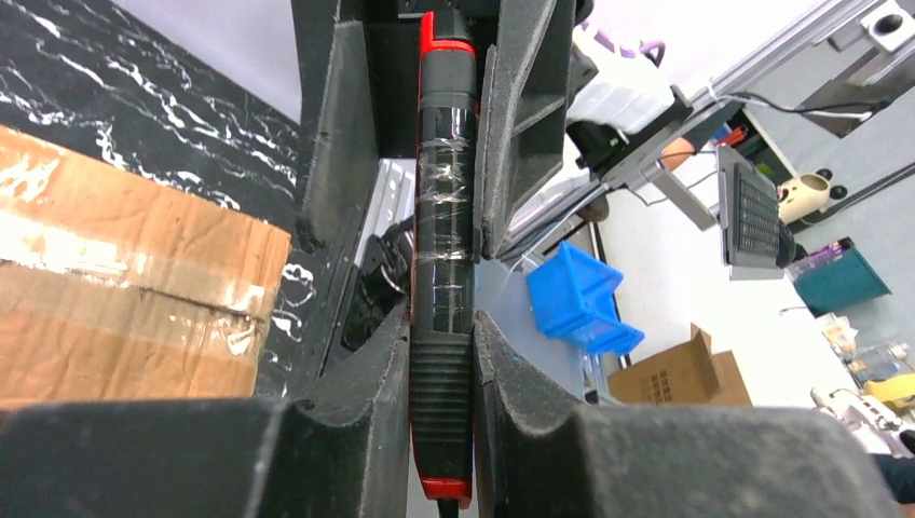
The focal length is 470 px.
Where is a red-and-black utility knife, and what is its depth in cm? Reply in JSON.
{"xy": [446, 123], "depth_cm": 12.6}
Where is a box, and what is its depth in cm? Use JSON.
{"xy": [141, 270], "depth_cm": 25.1}
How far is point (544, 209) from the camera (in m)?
0.88
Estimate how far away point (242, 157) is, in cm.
62.9
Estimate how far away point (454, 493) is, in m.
0.11
